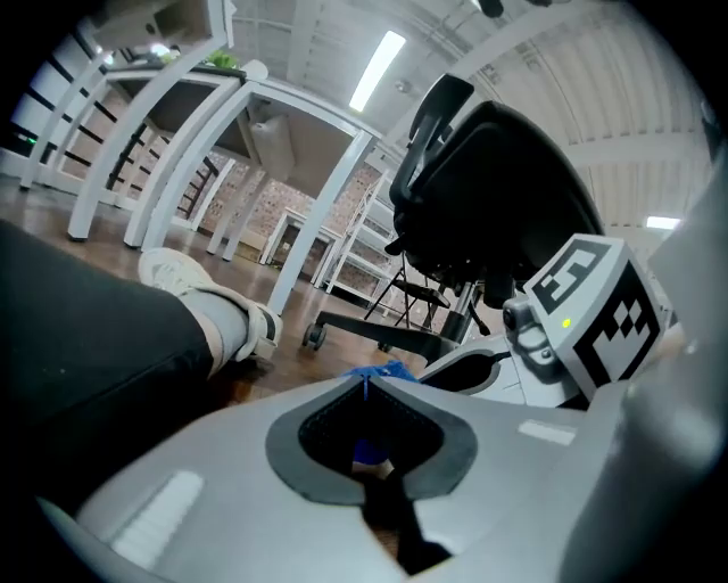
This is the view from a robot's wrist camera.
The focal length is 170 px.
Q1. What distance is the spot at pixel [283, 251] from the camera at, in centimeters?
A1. 245.6 cm

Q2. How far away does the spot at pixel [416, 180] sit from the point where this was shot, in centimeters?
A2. 32.2 cm

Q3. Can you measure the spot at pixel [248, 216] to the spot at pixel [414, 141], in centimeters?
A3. 116.8 cm

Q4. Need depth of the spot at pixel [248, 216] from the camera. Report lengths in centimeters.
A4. 101.6 cm

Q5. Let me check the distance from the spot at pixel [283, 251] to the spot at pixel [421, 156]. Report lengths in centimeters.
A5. 254.2 cm

